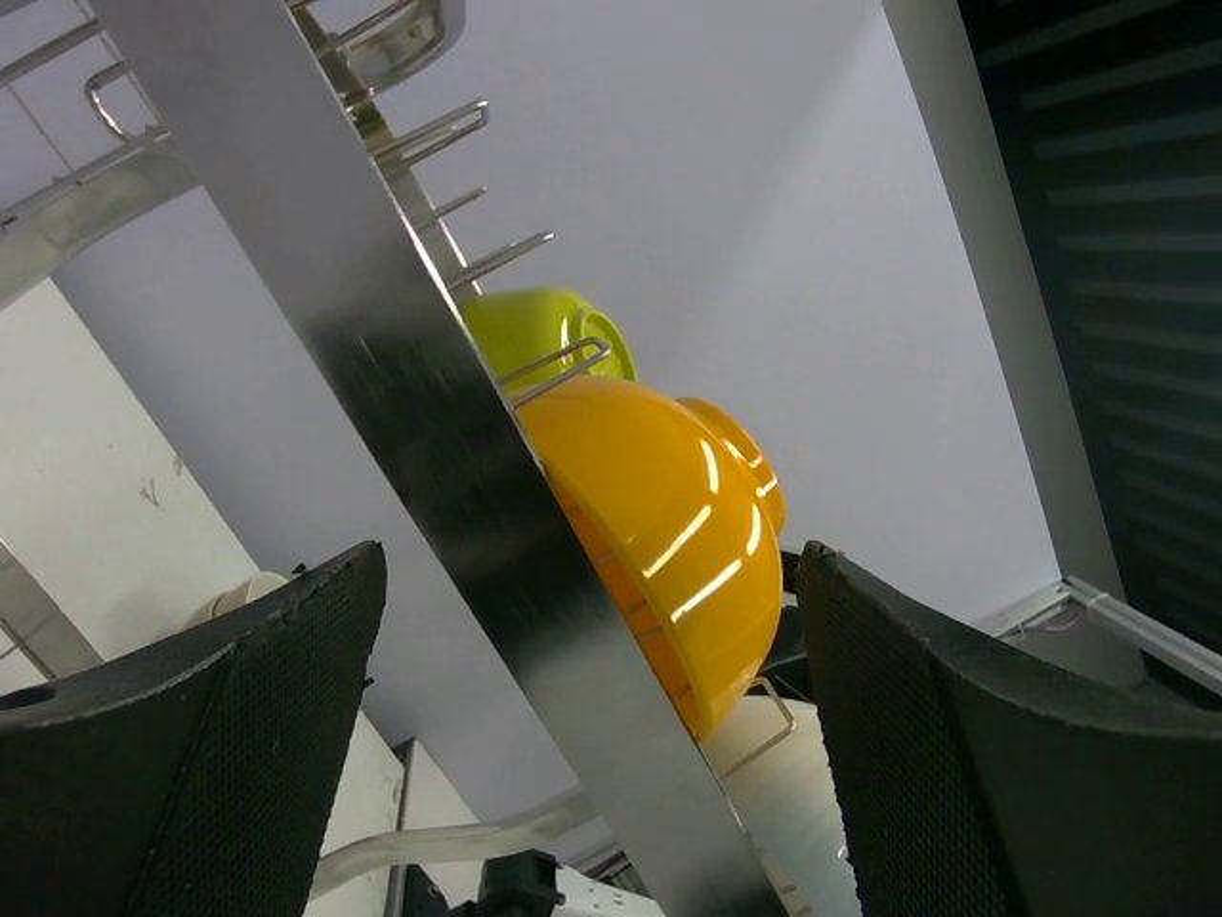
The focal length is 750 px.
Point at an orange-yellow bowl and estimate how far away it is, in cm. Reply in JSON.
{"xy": [669, 491], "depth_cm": 18.2}
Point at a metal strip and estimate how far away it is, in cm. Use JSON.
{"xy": [294, 186], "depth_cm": 14.4}
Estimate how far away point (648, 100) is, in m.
0.84
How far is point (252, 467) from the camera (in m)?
0.84
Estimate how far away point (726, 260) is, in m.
0.91
